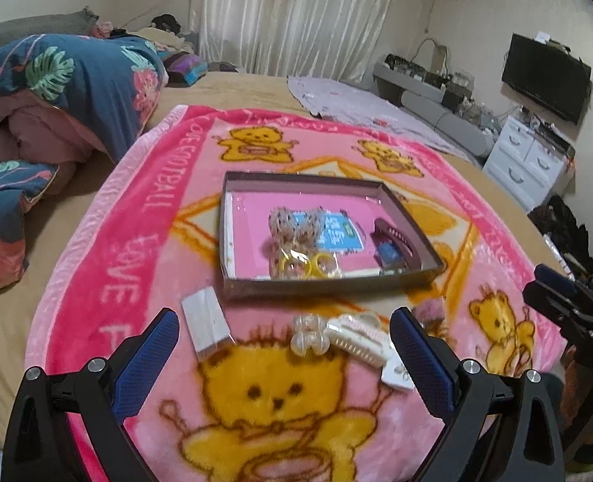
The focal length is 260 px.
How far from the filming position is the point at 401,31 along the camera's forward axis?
7.086 feet

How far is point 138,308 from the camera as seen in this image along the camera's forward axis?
242 millimetres

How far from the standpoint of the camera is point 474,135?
1511 millimetres

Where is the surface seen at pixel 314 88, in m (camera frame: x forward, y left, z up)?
(1.307, -0.114, 0.869)

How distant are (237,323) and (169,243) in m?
0.153

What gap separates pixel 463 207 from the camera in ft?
1.908

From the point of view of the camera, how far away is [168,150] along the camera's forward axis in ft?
1.647

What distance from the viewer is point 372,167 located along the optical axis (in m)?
0.623

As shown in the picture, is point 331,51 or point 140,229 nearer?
point 140,229

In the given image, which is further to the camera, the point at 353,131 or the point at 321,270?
the point at 353,131

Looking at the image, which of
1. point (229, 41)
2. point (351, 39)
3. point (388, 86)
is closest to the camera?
point (229, 41)

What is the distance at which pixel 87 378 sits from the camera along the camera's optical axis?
0.052 metres

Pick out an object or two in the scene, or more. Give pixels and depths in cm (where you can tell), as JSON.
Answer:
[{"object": "pink blanket", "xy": [130, 233], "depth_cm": 32.1}, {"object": "white card", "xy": [205, 324], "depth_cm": 23.7}, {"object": "shallow brown box", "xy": [237, 294], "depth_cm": 27.2}, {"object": "folded blue floral quilt", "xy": [42, 110]}]

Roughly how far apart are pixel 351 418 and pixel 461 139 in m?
2.113

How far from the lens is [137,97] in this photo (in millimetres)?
409

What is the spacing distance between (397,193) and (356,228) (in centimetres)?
21.3

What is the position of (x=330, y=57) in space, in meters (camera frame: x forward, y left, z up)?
(2.332, -0.405, 2.006)

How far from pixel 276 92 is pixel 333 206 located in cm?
93.3
